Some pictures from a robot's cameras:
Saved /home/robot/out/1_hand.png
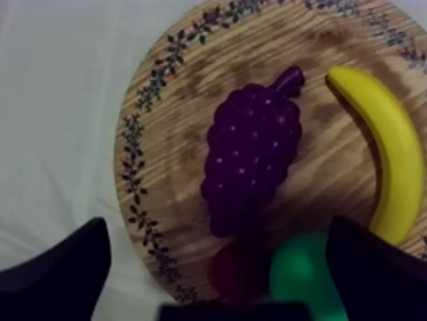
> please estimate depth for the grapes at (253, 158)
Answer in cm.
Around 22.8 centimeters
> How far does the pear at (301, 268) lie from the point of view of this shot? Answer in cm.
Around 21.2 centimeters
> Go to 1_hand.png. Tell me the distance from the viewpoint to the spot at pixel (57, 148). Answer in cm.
Around 34.2 centimeters
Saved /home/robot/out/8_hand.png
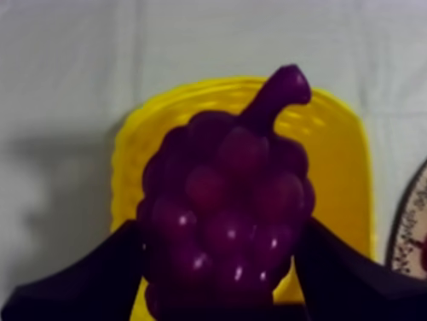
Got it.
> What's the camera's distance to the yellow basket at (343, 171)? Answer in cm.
Around 26.3 centimeters
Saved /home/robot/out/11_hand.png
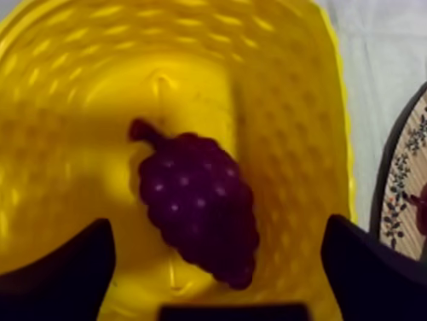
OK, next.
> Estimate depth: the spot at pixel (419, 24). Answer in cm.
Around 27.2 centimeters
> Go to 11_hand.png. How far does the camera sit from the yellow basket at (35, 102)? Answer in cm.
Around 19.4 centimeters
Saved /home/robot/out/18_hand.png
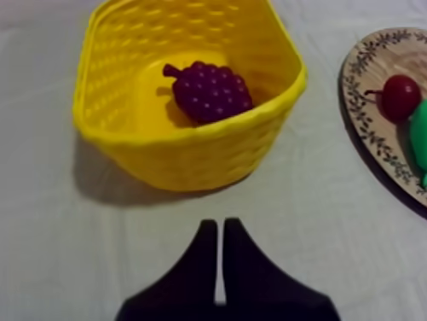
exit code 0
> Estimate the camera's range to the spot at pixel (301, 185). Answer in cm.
Around 32.1 centimeters
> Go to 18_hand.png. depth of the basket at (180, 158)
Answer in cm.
Around 24.8 centimeters
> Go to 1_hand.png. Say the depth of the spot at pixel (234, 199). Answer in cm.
Around 23.7 centimeters
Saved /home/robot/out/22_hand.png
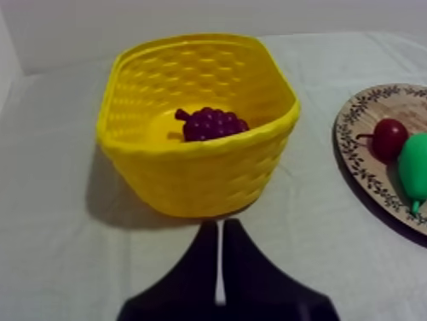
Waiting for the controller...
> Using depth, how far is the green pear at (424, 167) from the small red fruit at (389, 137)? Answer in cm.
Around 6.7 centimeters
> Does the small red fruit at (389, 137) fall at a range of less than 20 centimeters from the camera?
No
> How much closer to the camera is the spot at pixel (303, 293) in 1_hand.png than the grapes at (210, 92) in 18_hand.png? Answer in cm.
12.0 centimeters
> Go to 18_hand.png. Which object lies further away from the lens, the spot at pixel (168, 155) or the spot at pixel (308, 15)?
The spot at pixel (308, 15)
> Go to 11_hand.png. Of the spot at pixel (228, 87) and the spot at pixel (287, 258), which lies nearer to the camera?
The spot at pixel (287, 258)
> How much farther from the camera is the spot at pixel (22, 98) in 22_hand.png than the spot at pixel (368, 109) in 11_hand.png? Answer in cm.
31.1 centimeters
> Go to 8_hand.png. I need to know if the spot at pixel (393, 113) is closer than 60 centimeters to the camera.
Yes
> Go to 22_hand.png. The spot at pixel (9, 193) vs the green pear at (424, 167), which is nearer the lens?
The green pear at (424, 167)
